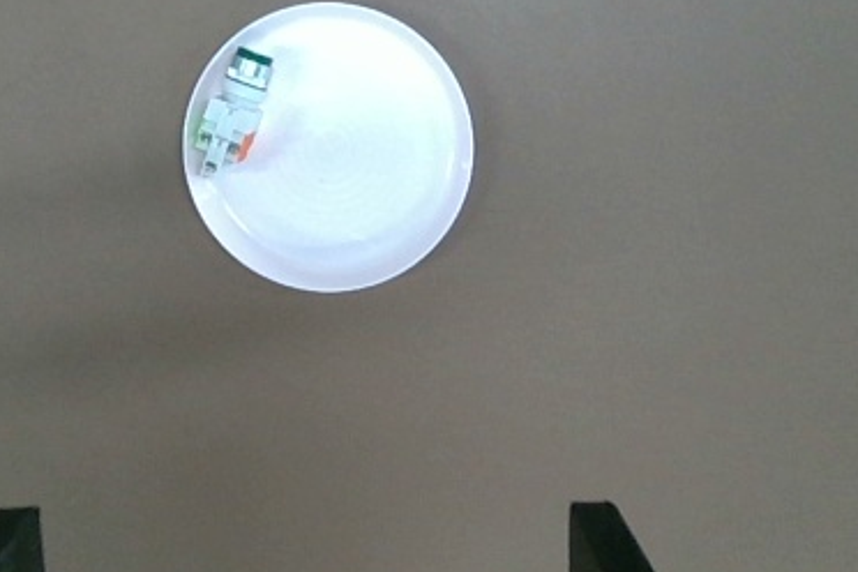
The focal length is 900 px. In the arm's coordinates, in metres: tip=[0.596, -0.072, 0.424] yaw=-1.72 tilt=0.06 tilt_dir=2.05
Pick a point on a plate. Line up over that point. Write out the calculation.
Plate: at (351, 181)
Spot straight below the gripper: (373, 190)
Gap right in the image ≈ -0.014 m
Gap up in the image ≈ 0.006 m
Image right, in the arm's axes = (cos(yaw), sin(yaw)) = (cos(-1.72), sin(-1.72)) = (-0.149, -0.989)
Image up, in the arm's axes = (-sin(yaw), cos(yaw)) = (0.989, -0.149)
Move = gap right · image right + gap up · image up = -0.014 · (-0.149, -0.989) + 0.006 · (0.989, -0.149) = (0.008, 0.013) m
Target = tip + move = (0.596, -0.072) + (0.008, 0.013) = (0.604, -0.059) m
Length of the move = √(0.008² + 0.013²) = 0.015 m
Already lined up (within 0.02 m)? 0.015 < 0.02, so yes
